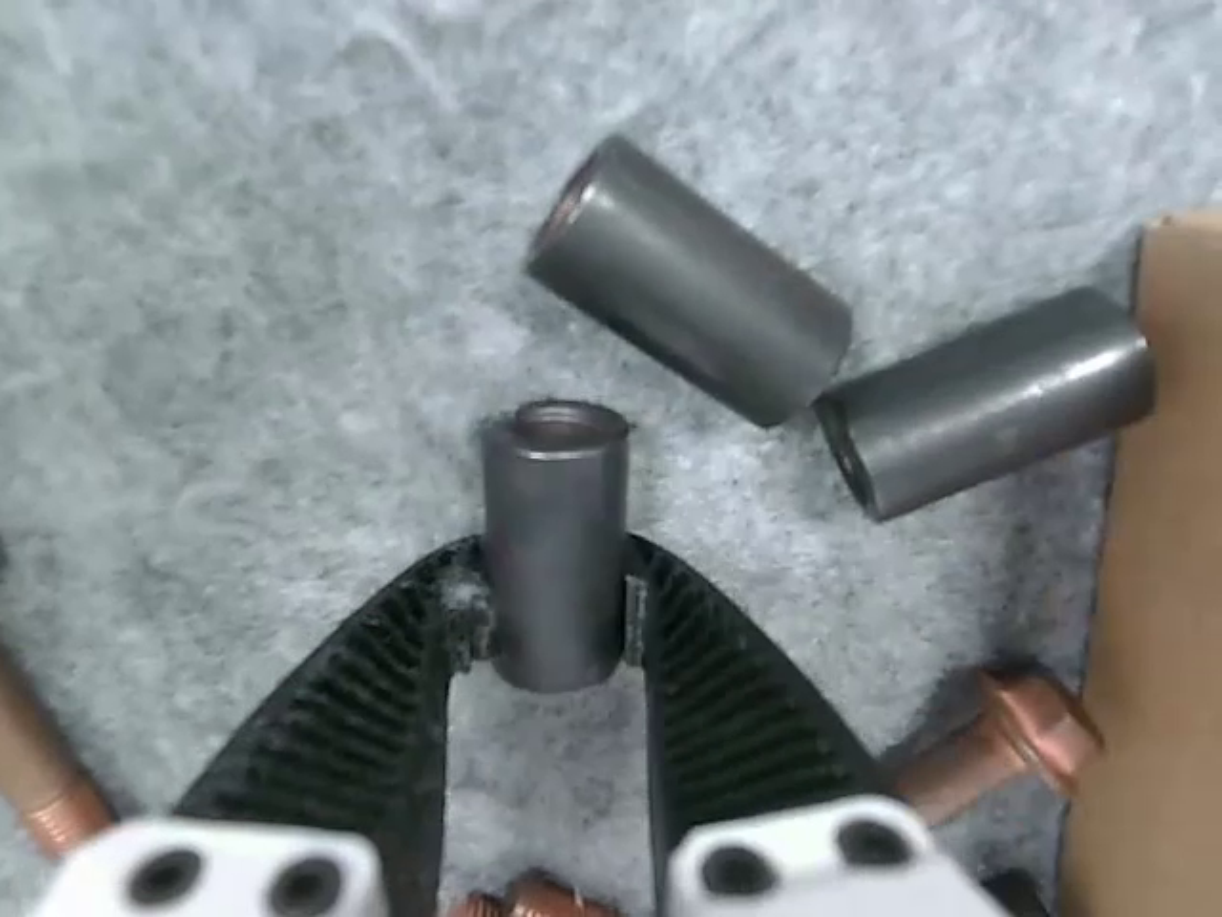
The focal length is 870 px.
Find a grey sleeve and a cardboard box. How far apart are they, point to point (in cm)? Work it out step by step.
Grey sleeve: at (554, 547), depth ~ 11.3 cm
Cardboard box: at (1163, 572), depth ~ 13.0 cm
Offset in the image plane ~ 9.0 cm
Depth offset = 13.0 - 11.3 = 1.7 cm
Straight-line distance = sqrt(offset in the image plane**2 + depth offset**2) = sqrt(9.0**2 + 1.7**2) = 9.2 cm
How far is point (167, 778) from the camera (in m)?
0.14
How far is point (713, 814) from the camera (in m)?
0.09
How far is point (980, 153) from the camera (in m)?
0.12
